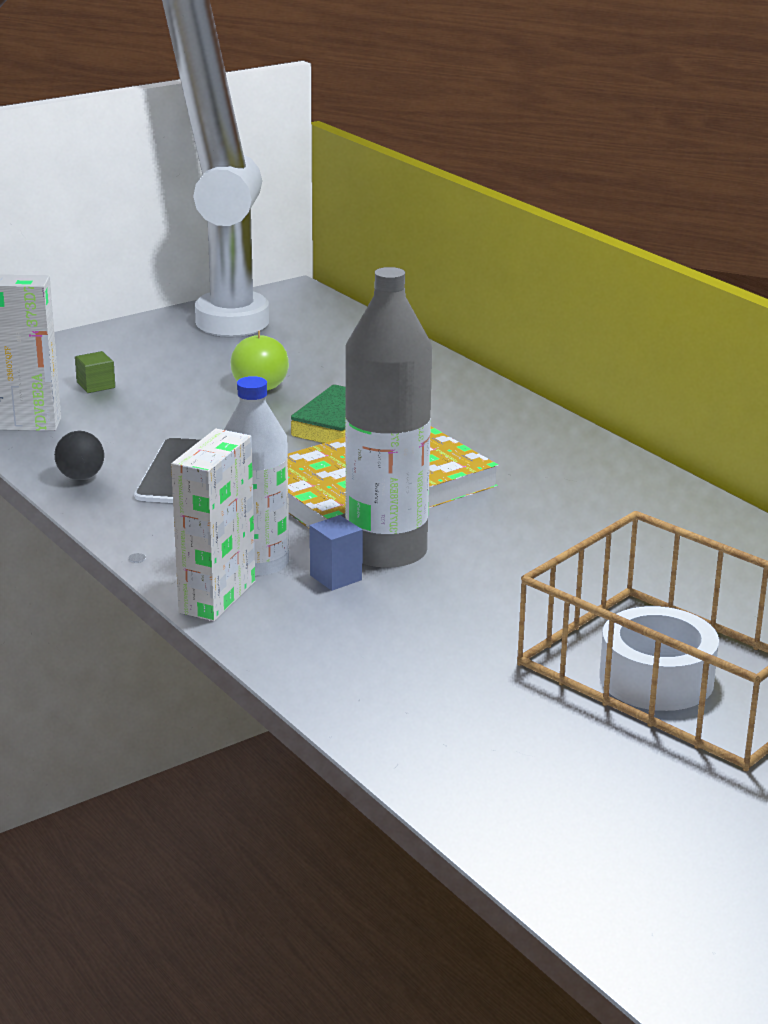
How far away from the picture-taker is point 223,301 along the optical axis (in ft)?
7.98

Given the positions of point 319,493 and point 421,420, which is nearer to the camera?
point 421,420

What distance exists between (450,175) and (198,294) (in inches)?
17.21

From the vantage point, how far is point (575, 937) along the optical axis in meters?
1.35

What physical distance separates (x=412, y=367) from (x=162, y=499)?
1.237ft

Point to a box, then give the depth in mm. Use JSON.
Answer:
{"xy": [213, 523], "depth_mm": 1715}

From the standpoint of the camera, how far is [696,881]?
1.41m

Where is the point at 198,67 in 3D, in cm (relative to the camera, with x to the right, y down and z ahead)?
(-24.0, -57.5, 228.8)

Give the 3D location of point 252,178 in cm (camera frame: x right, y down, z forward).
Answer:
(-17.6, -44.7, 237.1)

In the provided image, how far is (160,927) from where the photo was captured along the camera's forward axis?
2.54 metres

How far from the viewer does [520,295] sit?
7.440 ft

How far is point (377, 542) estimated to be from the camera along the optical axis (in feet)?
6.07

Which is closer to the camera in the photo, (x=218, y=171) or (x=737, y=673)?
(x=737, y=673)

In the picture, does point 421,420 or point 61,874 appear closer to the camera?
point 421,420

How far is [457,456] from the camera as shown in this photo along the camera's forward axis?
2041 millimetres

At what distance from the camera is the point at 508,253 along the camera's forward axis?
226.5 cm

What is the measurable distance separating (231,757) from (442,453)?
40.71 inches

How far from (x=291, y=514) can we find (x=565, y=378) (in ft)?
1.52
